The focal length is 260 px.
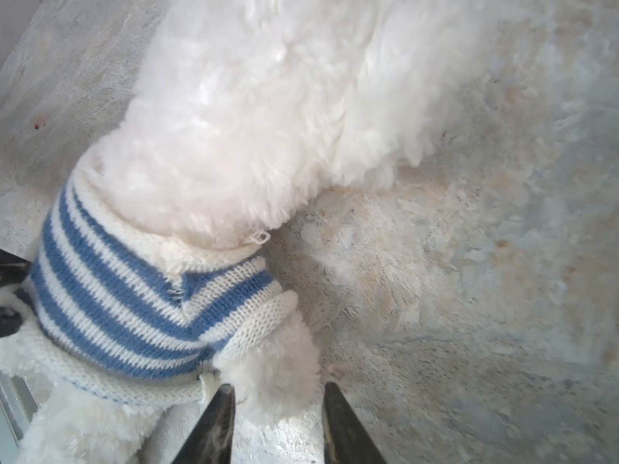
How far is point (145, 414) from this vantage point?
0.127 metres

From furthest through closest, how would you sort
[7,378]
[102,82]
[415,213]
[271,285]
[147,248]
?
[102,82] > [7,378] > [415,213] > [271,285] > [147,248]

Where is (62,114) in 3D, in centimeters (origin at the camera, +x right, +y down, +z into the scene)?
(-29.5, -13.2, 28.1)

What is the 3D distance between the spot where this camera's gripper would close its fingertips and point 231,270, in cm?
4.7

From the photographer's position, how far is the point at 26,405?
181 millimetres

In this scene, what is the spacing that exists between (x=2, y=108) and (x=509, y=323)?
23.90 inches

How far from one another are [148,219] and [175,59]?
58 mm

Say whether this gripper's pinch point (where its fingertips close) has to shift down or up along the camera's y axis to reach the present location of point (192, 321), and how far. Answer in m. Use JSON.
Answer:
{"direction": "up", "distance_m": 0.023}

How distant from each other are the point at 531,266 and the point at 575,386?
1.90 inches

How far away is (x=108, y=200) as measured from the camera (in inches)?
3.84

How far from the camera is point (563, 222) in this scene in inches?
5.59

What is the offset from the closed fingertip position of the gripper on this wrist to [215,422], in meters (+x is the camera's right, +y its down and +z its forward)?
(-0.012, -0.006, -0.022)

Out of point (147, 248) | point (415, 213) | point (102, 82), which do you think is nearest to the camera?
point (147, 248)

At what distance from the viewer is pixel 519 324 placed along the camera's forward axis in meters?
0.133

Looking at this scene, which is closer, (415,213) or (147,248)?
(147,248)

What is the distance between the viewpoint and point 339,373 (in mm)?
141

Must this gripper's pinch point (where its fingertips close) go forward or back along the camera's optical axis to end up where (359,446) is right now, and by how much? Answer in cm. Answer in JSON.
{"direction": "back", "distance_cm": 2.6}

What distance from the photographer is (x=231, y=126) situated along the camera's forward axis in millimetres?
94

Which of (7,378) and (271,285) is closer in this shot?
(271,285)

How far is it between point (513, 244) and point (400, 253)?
50mm

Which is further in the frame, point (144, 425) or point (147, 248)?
point (144, 425)

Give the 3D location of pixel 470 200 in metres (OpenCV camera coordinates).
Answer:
(0.083, -0.015, 0.154)

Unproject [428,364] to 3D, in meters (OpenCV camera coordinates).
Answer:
(0.057, 0.062, 0.135)

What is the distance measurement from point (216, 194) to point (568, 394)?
165 mm

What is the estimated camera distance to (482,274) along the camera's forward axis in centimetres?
14.2

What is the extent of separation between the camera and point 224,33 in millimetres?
90

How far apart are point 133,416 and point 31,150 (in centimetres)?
34.5
